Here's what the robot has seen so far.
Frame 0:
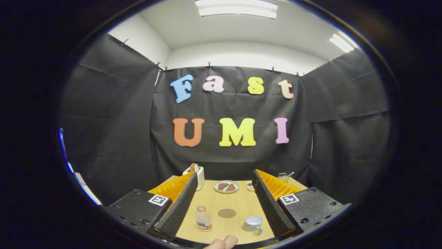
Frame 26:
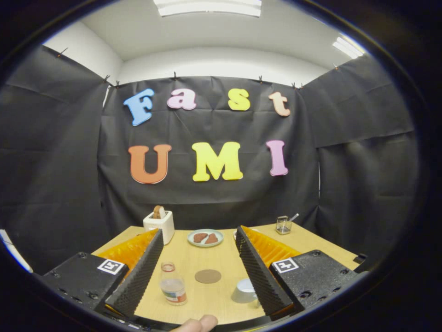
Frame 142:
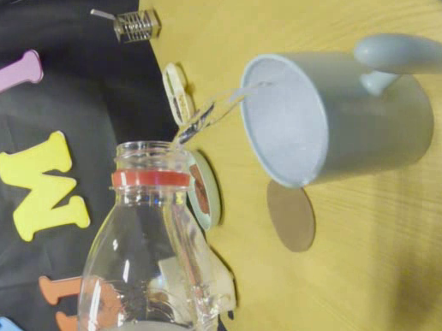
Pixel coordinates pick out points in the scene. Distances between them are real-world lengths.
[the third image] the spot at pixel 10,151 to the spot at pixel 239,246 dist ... 83 cm
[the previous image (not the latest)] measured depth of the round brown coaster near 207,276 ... 41 cm
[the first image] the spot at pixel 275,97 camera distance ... 115 cm
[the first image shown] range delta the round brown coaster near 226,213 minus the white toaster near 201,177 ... -35 cm
